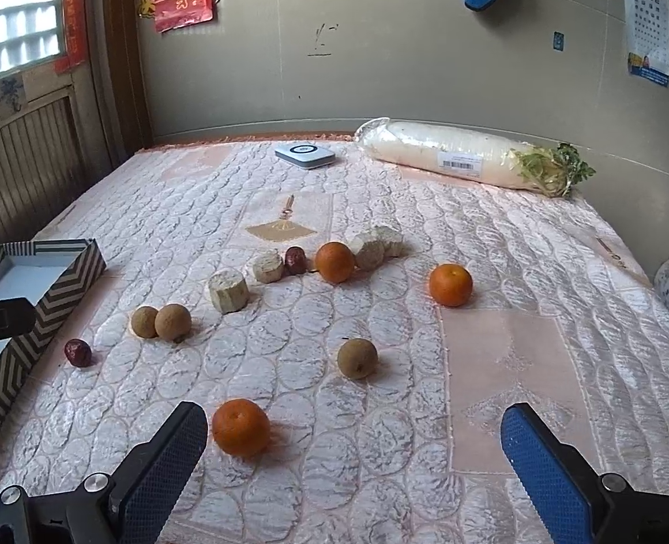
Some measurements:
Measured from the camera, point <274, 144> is 60.1 cm away.
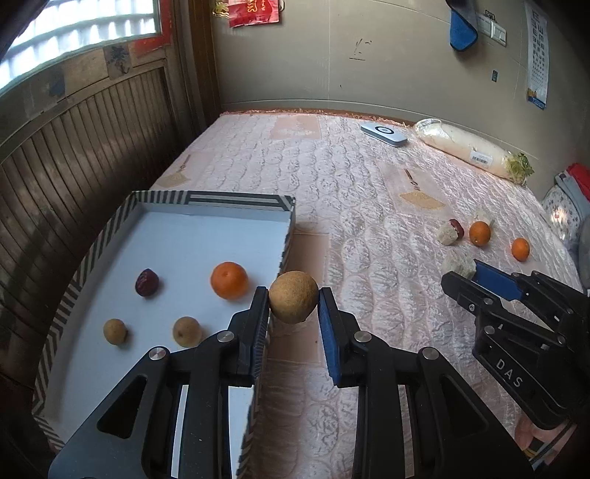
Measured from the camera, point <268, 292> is 11.6 cm away.
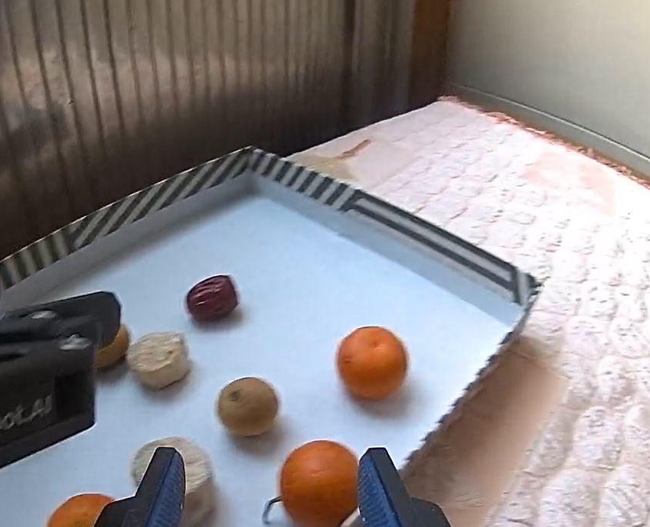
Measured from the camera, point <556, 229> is 35.8 cm away.
